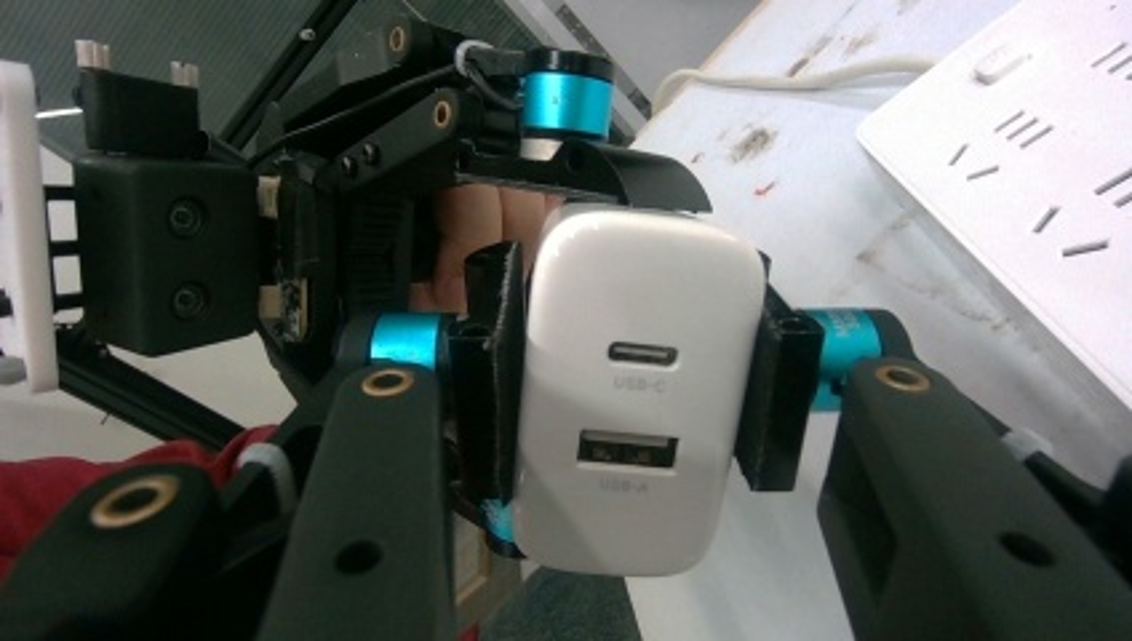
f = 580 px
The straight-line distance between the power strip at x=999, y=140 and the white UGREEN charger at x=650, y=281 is 14.5 cm.
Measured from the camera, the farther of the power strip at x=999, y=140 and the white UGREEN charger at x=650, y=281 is the power strip.
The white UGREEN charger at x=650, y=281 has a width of 3.4 cm.
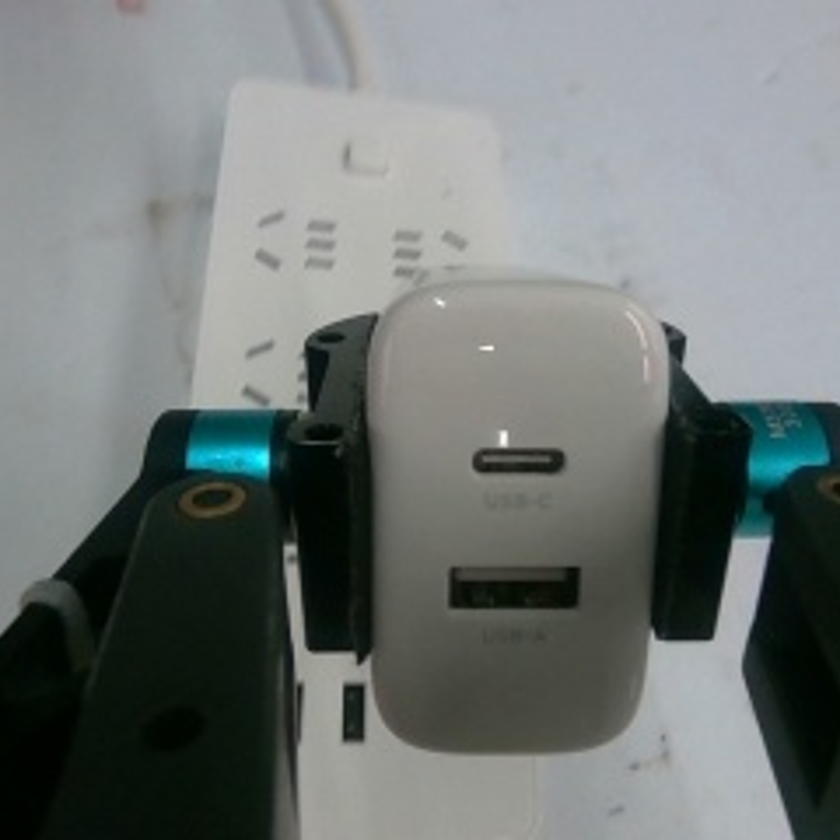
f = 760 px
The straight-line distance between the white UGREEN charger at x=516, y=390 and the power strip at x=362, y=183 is 15.9 cm.
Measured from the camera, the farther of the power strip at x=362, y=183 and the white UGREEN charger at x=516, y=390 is the power strip.
